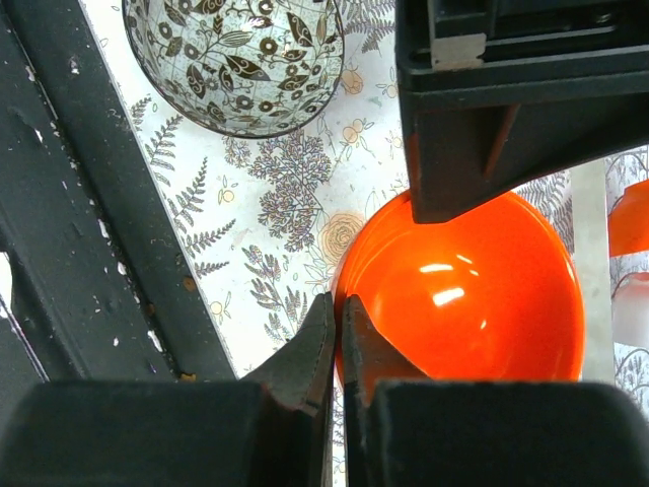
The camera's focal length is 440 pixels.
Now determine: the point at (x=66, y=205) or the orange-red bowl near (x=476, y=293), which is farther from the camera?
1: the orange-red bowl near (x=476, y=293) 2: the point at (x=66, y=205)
2
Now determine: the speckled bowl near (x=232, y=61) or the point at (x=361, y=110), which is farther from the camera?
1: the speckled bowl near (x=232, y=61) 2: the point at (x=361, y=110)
2
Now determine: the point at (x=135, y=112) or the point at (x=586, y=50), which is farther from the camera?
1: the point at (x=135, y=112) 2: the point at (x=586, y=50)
1
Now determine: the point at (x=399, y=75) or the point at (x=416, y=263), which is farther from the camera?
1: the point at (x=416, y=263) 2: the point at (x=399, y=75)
1
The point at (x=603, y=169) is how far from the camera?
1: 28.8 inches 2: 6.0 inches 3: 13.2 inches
3
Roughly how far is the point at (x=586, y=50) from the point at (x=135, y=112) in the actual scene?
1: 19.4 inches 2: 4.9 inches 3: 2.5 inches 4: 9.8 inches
4
